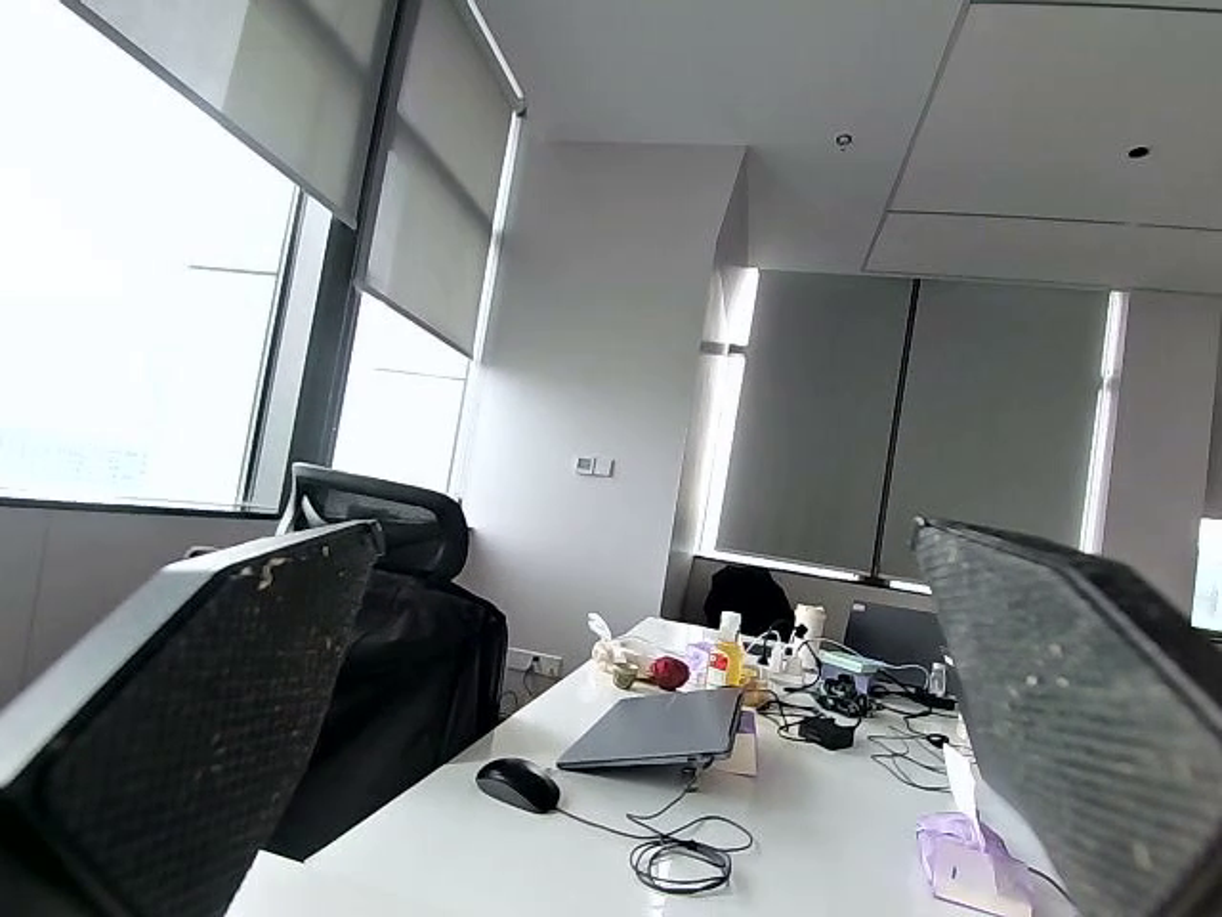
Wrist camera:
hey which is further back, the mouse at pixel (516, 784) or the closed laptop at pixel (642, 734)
Farther: the closed laptop
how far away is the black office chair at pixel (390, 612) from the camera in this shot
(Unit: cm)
Its depth is about 75.7 centimetres.
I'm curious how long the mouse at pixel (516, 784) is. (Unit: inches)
4.0 inches.
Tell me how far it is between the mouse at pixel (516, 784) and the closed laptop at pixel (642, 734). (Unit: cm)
About 23.3 centimetres apart.
